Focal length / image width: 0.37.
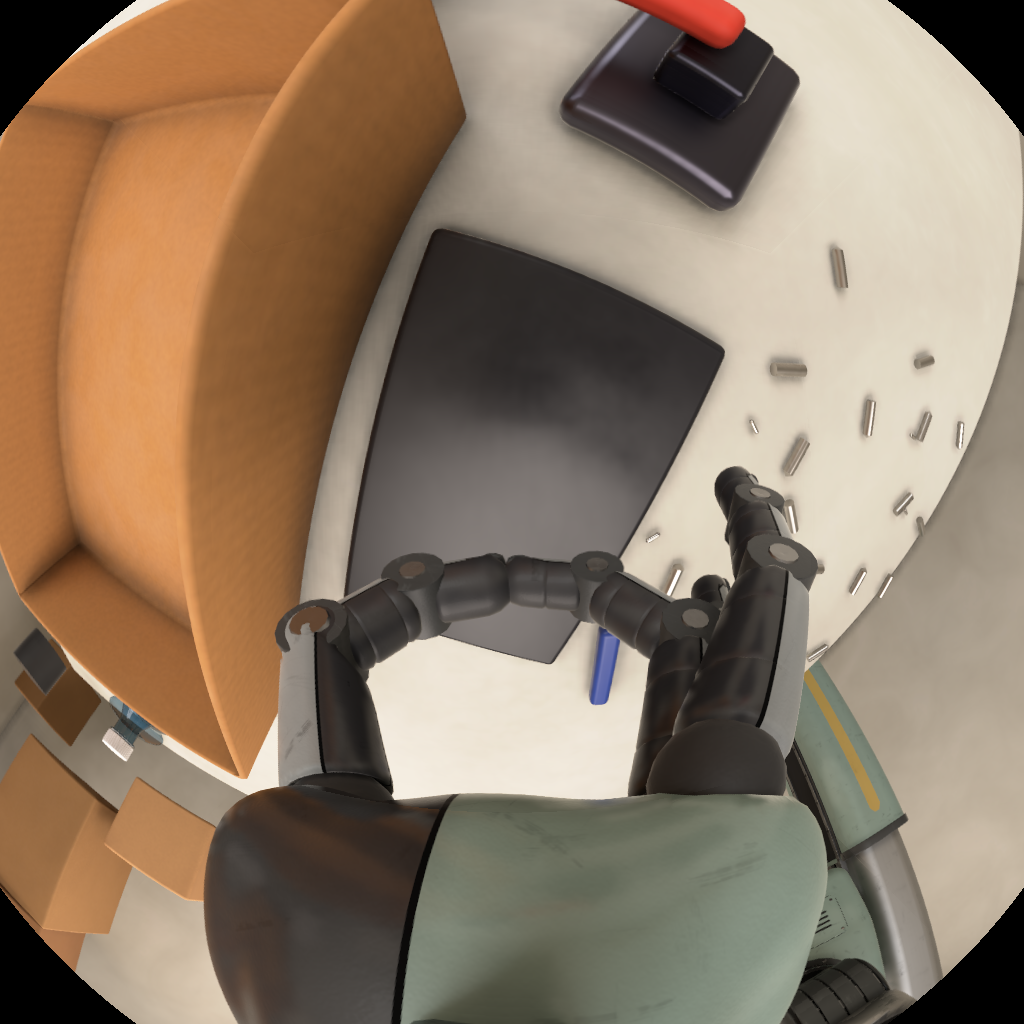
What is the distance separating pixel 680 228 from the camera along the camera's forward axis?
0.144 m

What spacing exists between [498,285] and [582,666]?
0.265 meters

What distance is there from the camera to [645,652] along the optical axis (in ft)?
0.296

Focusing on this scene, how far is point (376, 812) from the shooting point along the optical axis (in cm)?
3.1

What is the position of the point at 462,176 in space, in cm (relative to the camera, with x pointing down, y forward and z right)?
(-16.5, 13.6, -2.4)

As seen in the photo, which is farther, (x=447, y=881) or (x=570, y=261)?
(x=570, y=261)

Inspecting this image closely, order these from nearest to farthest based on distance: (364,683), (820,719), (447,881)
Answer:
(447,881) < (364,683) < (820,719)

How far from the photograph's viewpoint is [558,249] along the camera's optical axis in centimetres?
15.4

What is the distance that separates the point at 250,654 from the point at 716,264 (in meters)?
0.335

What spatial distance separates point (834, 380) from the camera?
0.564 ft

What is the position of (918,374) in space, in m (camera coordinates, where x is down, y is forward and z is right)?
(-0.105, 0.158, 0.311)

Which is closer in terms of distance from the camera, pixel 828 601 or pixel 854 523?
pixel 854 523

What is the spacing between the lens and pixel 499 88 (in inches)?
4.29

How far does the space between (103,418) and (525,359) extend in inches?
13.60

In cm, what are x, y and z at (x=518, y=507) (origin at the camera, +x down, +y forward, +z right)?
(-0.2, 20.7, 0.4)

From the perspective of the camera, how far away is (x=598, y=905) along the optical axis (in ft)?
0.057

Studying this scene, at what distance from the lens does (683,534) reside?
0.224 m

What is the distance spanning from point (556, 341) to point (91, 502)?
452mm

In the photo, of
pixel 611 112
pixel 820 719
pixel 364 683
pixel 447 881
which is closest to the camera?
pixel 447 881

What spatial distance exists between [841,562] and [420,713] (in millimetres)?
399

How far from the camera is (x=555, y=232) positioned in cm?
15.0

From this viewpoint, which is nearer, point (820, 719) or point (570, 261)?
point (570, 261)

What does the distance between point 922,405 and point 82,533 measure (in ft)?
2.709
